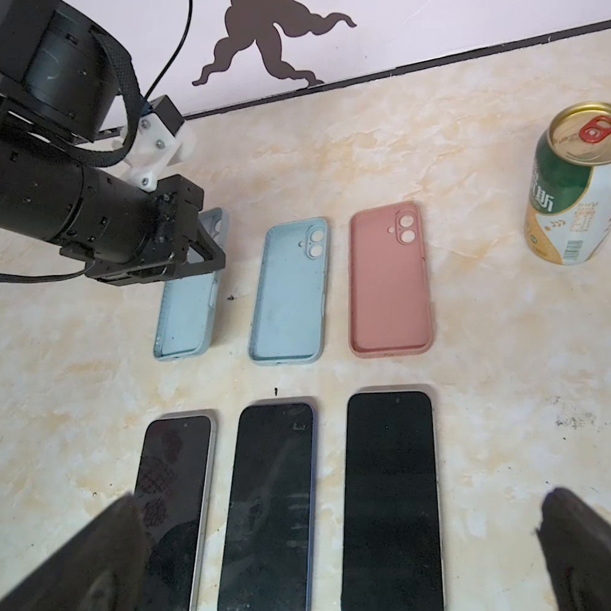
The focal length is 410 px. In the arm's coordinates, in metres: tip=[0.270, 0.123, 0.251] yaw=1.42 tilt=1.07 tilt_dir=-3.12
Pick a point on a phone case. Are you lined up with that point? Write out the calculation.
Phone case: at (388, 260)
Spot straight below the gripper: (441, 555)
Error right in the picture ≈ -0.025 m
Error up in the picture ≈ 0.230 m
Picture right, in the arm's axes = (cos(yaw), sin(yaw)) = (cos(1.42), sin(1.42)) = (0.150, 0.989)
Picture up, in the arm's axes = (-sin(yaw), cos(yaw)) = (-0.989, 0.150)
Move = error right × picture right + error up × picture up = -0.025 × (0.150, 0.989) + 0.230 × (-0.989, 0.150) = (-0.231, 0.010) m
Target = tip + move = (0.270, 0.123) + (-0.231, 0.010) = (0.039, 0.133) m
Distance to move = √((-0.231)² + 0.010²) = 0.231 m
Lined up (within 0.02 m)? 0.231 ≥ 0.02, so no
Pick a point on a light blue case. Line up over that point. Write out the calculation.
Light blue case: at (286, 339)
Spot straight below the gripper: (441, 555)
Error right in the picture ≈ -0.128 m
Error up in the picture ≈ 0.165 m
Picture right, in the arm's axes = (cos(yaw), sin(yaw)) = (cos(1.42), sin(1.42)) = (0.150, 0.989)
Picture up, in the arm's axes = (-sin(yaw), cos(yaw)) = (-0.989, 0.150)
Move = error right × picture right + error up × picture up = -0.128 × (0.150, 0.989) + 0.165 × (-0.989, 0.150) = (-0.182, -0.102) m
Target = tip + move = (0.270, 0.123) + (-0.182, -0.102) = (0.088, 0.021) m
Distance to move = √((-0.182)² + (-0.102)²) = 0.209 m
Lined up to begin with (within 0.02 m)? 0.209 ≥ 0.02, so no
